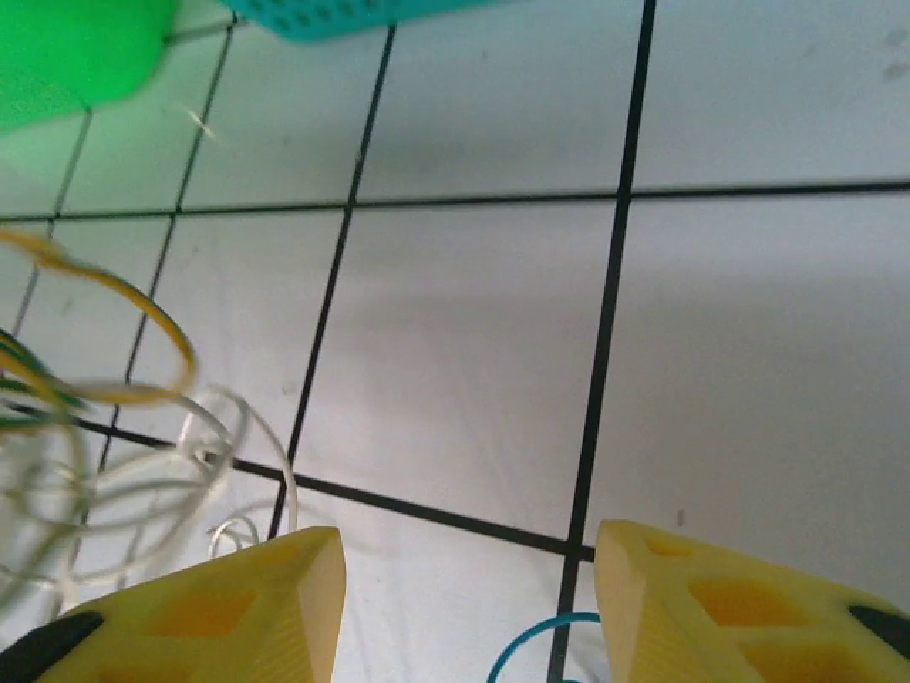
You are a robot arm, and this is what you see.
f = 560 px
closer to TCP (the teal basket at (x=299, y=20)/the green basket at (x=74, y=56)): The teal basket
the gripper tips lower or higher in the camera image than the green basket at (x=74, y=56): Lower
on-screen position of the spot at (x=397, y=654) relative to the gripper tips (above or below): Below
